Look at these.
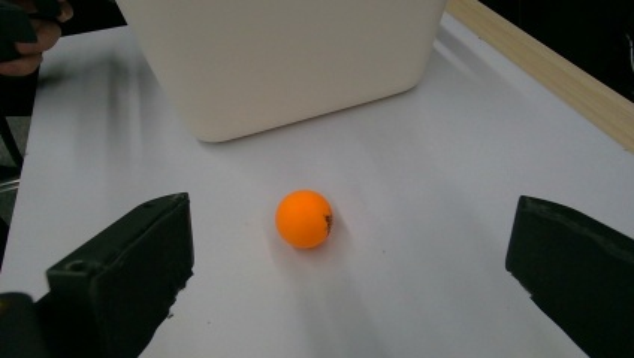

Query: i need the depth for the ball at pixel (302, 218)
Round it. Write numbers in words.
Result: Twenty-one centimetres.
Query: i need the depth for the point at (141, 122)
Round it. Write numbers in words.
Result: Thirty-two centimetres.
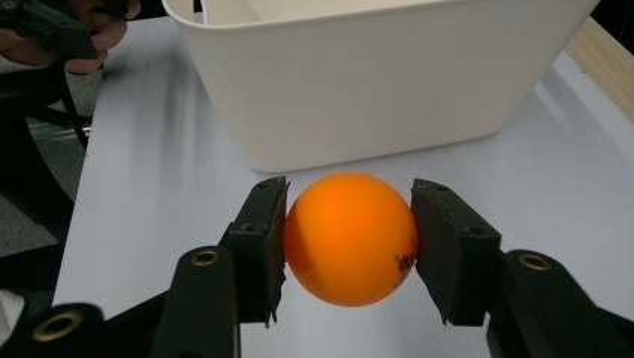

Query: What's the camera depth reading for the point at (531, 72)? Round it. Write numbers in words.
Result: Twenty-two centimetres.
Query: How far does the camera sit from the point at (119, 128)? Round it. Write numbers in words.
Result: Thirty-two centimetres.
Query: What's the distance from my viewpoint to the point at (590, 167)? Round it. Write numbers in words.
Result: Twenty-eight centimetres.
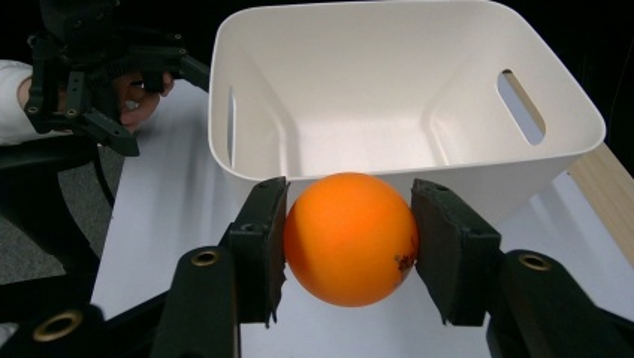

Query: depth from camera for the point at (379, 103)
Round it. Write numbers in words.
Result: Thirty-nine centimetres.
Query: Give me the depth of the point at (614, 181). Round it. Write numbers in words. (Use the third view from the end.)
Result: Twenty-six centimetres.
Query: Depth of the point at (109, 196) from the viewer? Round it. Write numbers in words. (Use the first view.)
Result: Twenty-seven centimetres.
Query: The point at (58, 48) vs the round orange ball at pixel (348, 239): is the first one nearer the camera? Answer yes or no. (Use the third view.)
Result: No.
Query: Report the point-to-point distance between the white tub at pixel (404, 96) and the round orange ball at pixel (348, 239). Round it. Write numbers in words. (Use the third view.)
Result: Thirty-five centimetres.
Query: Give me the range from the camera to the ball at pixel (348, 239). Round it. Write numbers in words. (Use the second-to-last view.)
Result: Seven centimetres.
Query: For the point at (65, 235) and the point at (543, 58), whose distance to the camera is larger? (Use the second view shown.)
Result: The point at (65, 235).
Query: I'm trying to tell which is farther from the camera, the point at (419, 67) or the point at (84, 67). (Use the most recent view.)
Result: The point at (419, 67).
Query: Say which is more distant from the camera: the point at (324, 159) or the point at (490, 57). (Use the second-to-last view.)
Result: The point at (324, 159).
